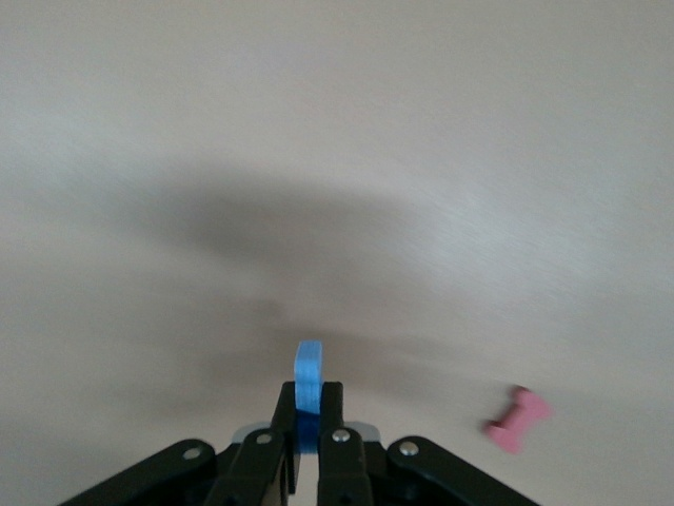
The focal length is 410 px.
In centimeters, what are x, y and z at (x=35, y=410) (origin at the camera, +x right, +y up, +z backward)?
(-15.9, -8.1, -21.1)

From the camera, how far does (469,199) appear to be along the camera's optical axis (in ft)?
0.624

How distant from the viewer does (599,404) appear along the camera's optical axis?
19.7 cm

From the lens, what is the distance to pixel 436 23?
184 millimetres

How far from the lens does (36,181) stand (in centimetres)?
20.1

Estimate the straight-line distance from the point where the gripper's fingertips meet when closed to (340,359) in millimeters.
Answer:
40

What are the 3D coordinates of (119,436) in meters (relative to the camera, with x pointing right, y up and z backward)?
(-0.115, -0.095, -0.210)

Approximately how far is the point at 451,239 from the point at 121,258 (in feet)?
0.531

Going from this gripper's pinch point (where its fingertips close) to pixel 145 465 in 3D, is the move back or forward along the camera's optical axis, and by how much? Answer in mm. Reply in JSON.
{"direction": "back", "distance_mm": 60}

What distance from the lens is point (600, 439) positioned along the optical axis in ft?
0.652

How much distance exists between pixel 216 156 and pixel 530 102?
0.486 feet

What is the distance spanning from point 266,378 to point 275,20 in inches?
6.77

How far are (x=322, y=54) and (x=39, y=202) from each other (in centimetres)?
15.8

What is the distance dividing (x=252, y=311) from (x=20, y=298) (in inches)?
4.74

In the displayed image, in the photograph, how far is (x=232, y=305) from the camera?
201 millimetres

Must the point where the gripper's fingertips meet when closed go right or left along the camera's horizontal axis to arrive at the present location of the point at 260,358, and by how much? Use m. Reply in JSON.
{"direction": "left", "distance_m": 0.028}

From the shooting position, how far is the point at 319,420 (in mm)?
135

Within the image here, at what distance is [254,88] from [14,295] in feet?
0.529

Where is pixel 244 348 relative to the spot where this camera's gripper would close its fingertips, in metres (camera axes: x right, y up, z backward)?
(-0.036, 0.013, -0.039)

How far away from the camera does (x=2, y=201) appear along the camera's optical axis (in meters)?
0.203

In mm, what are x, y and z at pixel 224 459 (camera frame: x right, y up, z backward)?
(-33, -58, -115)

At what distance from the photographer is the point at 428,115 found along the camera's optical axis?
18.8 centimetres
